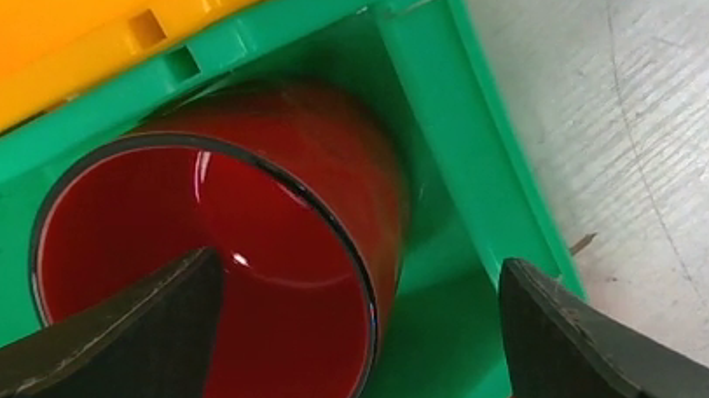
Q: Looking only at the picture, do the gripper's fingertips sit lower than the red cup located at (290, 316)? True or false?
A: false
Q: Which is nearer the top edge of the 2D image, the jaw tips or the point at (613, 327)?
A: the jaw tips
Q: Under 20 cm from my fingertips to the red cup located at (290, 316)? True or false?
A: true
